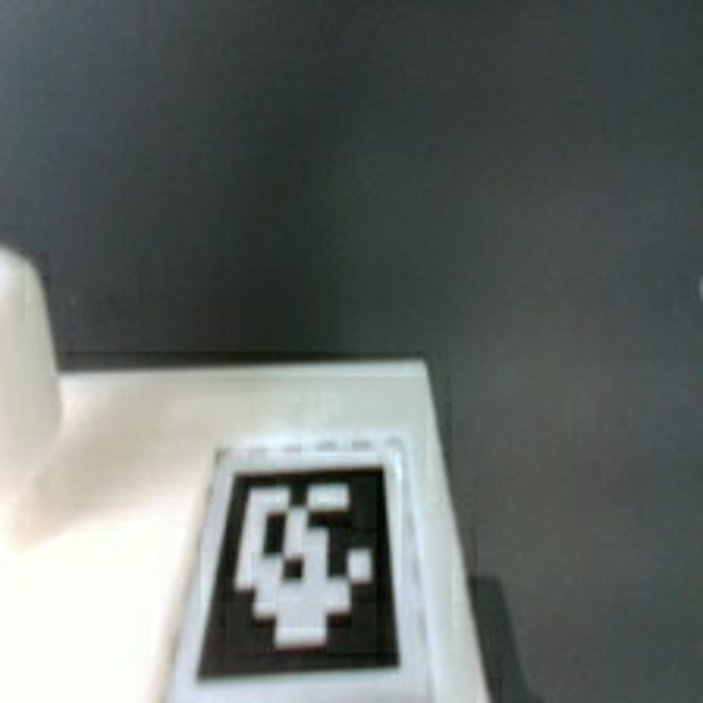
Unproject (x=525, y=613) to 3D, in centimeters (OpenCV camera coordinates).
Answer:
(5.5, 4.9, 16.1)

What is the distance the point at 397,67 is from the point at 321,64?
0.018 meters

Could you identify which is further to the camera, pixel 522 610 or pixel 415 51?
pixel 522 610

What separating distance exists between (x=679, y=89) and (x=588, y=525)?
0.074 meters

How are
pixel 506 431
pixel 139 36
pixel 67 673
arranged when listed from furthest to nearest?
pixel 506 431, pixel 139 36, pixel 67 673

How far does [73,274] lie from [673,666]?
0.199 meters

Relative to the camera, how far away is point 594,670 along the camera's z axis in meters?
0.167

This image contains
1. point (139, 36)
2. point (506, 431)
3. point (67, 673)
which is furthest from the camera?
point (506, 431)

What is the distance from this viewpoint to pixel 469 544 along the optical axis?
0.507ft

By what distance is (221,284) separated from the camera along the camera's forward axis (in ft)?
0.435

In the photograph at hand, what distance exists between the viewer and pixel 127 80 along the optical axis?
4.73 inches

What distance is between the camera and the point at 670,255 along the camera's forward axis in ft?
0.441

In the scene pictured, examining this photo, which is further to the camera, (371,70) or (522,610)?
(522,610)

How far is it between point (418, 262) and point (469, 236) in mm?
14

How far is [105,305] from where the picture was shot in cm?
13.3

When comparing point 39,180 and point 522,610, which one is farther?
point 522,610

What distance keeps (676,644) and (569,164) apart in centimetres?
10.4

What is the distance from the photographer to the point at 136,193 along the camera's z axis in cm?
12.6

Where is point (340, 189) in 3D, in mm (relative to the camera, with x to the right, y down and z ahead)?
(-4, -23, 128)

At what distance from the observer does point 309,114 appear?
0.123m

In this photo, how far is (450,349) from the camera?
0.139 meters

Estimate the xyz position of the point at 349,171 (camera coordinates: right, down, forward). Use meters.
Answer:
(-0.002, -0.025, 0.127)

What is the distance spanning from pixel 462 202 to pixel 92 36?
9.3 centimetres
